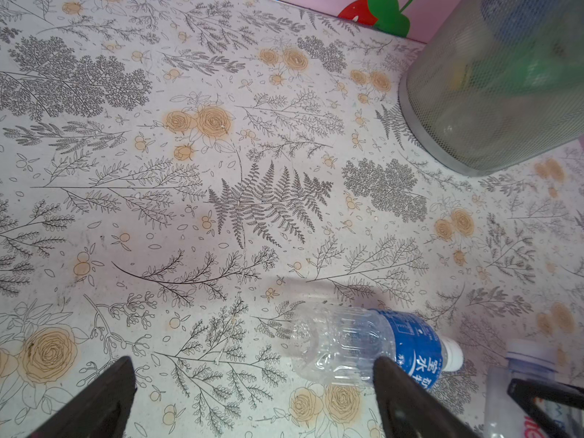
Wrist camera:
Suppose the bottle seen at (340, 338) gets carried past the white cap seen at (454, 353) to its far side. Would it go right or left across the image? -> right
Moving sideways at a steady speed, the white cap seen at (454, 353) would exit the picture quickest by heading which way, right or left? -> right
